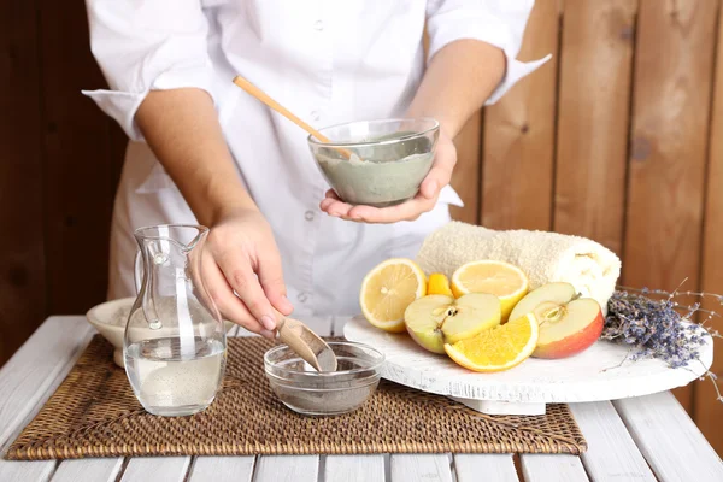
**how long is the white rolled towel seen at (x=525, y=254)
Answer in m. Roughly is fine. Just the number.**
0.2

**Width of the glass jug seen at (x=174, y=325) greater than 0.05 m? Return a boolean.**
True

**What would you say the width of the small glass bowl seen at (x=376, y=159) is? Answer in m. Roughly is fine. Just the number.**
0.1

**Tell me how long the white serving tray seen at (x=528, y=375) is, end to end. Answer in m. Roughly is fine. Just the number.**
0.3

**distance from camera to the wooden spoon seen at (x=284, y=112)? Answer in m. Roughly is fine. Just the number.**
1.3

**Which is farther from the spot the photo was taken from, the white rolled towel seen at (x=525, y=254) or the glass jug seen at (x=174, y=325)?**
white rolled towel

